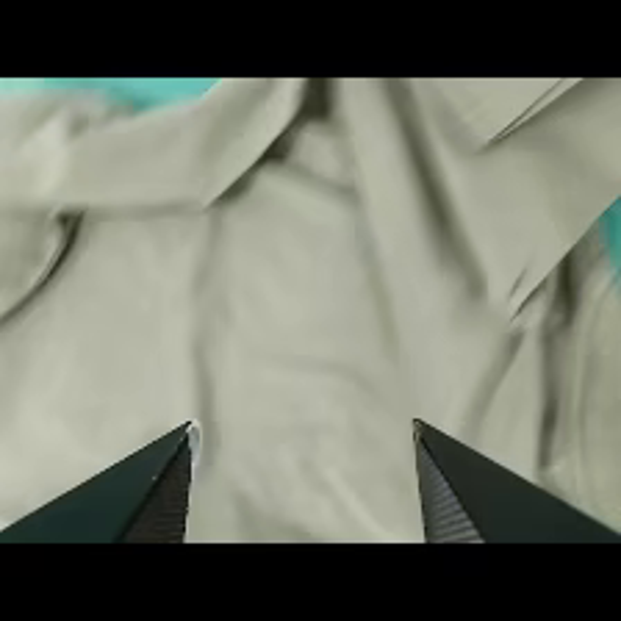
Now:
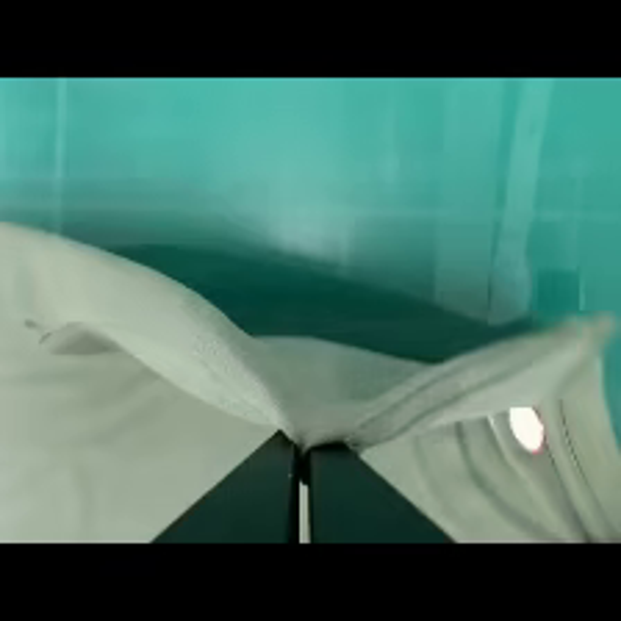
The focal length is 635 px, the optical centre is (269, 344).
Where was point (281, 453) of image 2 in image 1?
on the gripper
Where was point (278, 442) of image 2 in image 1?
on the gripper
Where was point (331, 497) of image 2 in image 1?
on the gripper
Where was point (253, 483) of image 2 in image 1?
on the gripper
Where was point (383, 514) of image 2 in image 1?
on the gripper
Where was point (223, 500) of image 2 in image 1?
on the gripper
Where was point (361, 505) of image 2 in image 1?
on the gripper
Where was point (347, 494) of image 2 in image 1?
on the gripper
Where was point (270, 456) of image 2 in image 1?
on the gripper
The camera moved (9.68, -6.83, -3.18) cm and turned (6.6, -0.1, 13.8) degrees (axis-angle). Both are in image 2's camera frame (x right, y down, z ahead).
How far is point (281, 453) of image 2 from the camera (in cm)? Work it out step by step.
Match in image 1: it moves with the camera, so can't triangulate
Depth ~ 14.3 cm
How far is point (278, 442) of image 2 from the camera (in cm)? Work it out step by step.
Match in image 1: it moves with the camera, so can't triangulate
Depth ~ 15.0 cm
